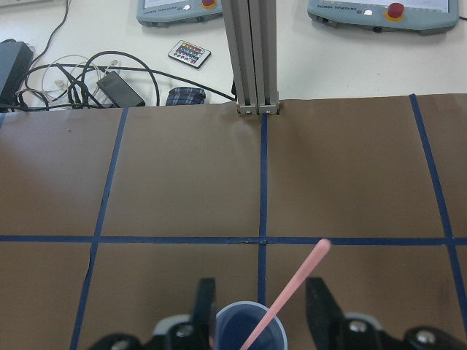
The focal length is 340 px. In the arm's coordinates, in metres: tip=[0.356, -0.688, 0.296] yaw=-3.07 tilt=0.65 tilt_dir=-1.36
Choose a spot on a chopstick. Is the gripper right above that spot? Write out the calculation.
Chopstick: at (292, 288)
Spot straight below the gripper: (272, 337)
Error right in the image: about 0.018 m
Error up in the image: about 0.017 m
Image right, in the arm's axes = (cos(yaw), sin(yaw)) = (cos(-3.07), sin(-3.07)) = (-0.997, -0.072)
Image up, in the arm's axes = (-sin(yaw), cos(yaw)) = (0.072, -0.997)
Move = error right * image right + error up * image up = 0.018 * (-0.997, -0.072) + 0.017 * (0.072, -0.997) = (-0.017, -0.018) m
New position = tip + move = (0.356, -0.688) + (-0.017, -0.018) = (0.339, -0.706) m
Distance to move = sqrt((-0.017)^2 + (-0.018)^2) = 0.025 m
Lined up (within 0.02 m)? 0.025 >= 0.02, so no
